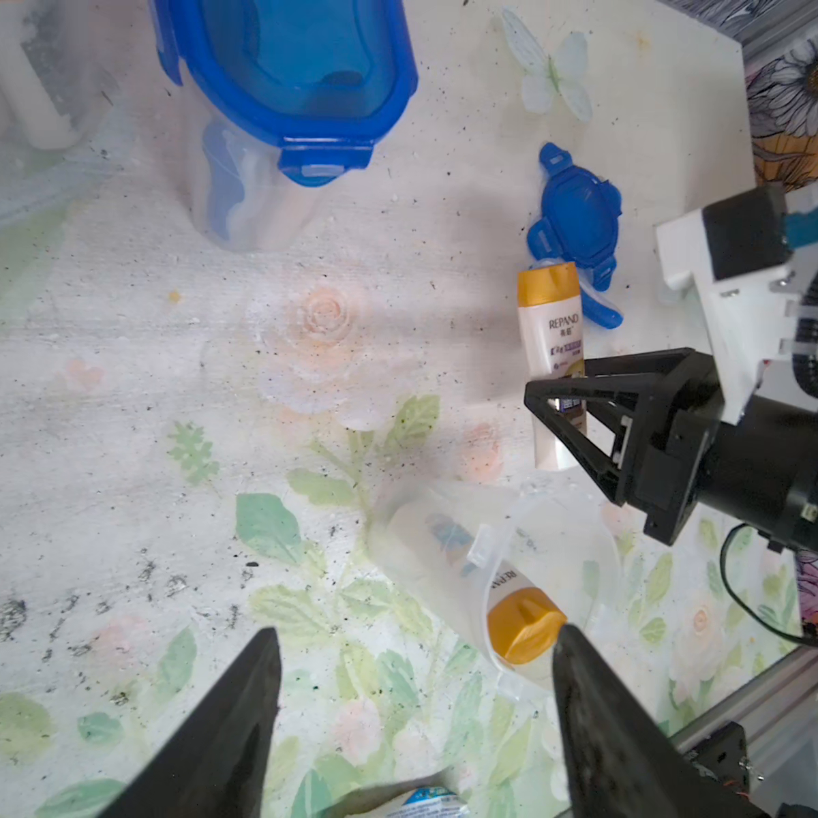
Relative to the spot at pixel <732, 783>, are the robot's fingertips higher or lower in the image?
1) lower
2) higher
2)
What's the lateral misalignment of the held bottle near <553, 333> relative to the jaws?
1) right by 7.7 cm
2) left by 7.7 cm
1)
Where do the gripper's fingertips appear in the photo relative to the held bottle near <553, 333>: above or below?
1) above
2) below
2)
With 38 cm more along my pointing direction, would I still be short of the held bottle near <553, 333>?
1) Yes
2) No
2)
